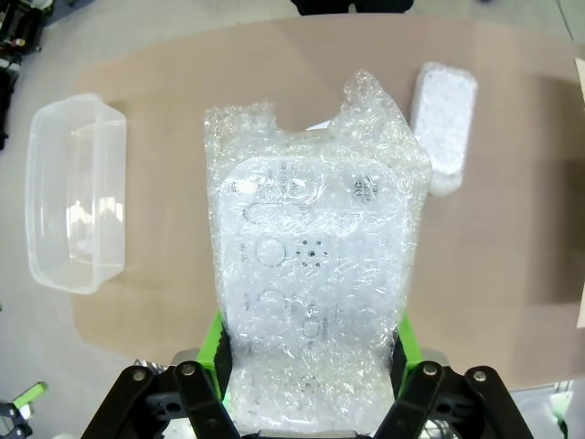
Depth estimate for the wrapped clock at x=311, y=248, please.
Approximately 113 millimeters
In terms of depth, which comes first from the camera: the spot at x=292, y=297 or the spot at x=197, y=344?
The spot at x=292, y=297
I'd like to know the distance between the wrapped clock at x=311, y=248 and the spot at x=284, y=78.
Approximately 426 millimeters
depth of the spot at x=210, y=32
Approximately 488 millimeters
Depth of the spot at x=383, y=264 from the viewer?
Approximately 113 millimeters
depth check: the spot at x=284, y=78 beyond the spot at x=241, y=269? Answer yes or no.
Yes
What's the range from the camera to the spot at x=479, y=237?
Approximately 426 millimeters
